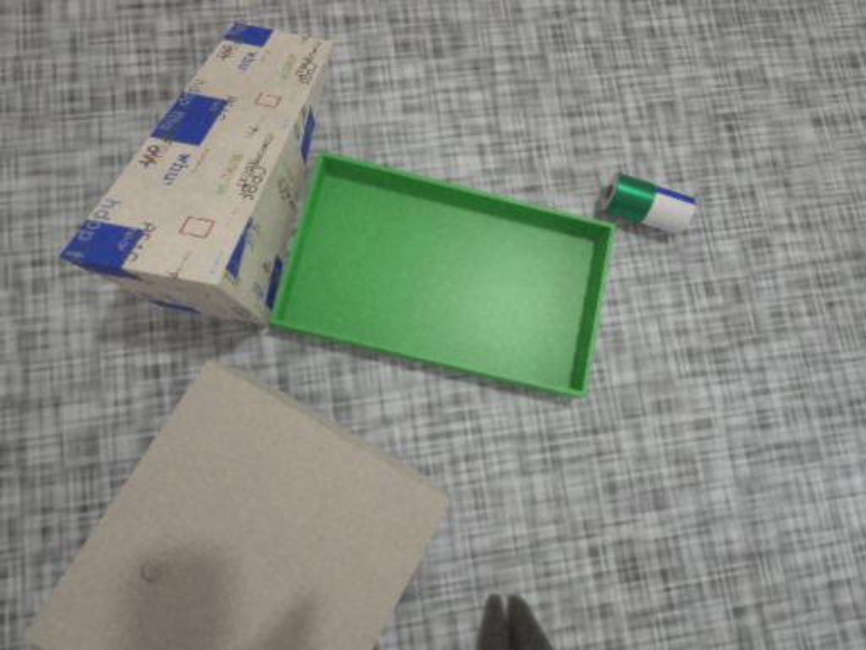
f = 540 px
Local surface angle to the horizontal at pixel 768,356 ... 0 deg
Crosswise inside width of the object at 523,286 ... 0.102 metres
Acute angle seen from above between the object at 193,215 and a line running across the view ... 81 deg
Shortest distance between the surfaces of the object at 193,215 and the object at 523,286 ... 0.005 metres
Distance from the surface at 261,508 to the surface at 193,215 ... 0.135 metres
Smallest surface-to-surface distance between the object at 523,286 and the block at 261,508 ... 0.030 metres
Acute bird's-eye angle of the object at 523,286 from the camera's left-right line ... 13 deg
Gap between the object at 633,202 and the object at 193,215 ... 0.192 metres
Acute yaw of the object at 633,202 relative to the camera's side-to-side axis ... 17 deg
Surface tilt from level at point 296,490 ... 0 deg
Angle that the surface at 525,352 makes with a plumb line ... 90 deg
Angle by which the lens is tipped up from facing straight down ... 11 deg
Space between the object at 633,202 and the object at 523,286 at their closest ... 0.011 metres
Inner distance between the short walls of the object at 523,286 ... 0.180 metres
